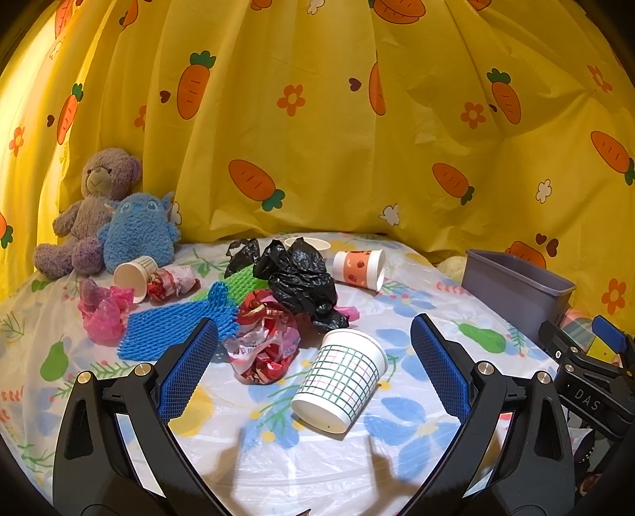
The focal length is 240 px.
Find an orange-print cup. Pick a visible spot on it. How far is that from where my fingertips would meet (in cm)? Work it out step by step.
Where the fingertips would meet: at (314, 315), depth ~ 13.1 cm
Orange-print cup: at (359, 268), depth ~ 38.5 cm
Ahead = object depth - fingertip depth = 38.5 - 13.1 = 25.4 cm
Right of the fingertips ~ 7.3 cm
Down from the fingertips ~ -0.9 cm
Distance = sqrt(ahead**2 + right**2 + down**2) = sqrt(25.4**2 + 7.3**2 + (-0.9)**2) = 26.4 cm
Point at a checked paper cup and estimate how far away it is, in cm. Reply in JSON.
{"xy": [341, 383], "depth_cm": 16.1}
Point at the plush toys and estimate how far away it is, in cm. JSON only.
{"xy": [119, 222], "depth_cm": 38.0}
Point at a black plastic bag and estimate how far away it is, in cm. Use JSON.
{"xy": [300, 278], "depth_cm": 25.1}
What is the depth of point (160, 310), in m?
0.249
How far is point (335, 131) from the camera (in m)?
0.476
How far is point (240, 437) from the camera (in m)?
0.149
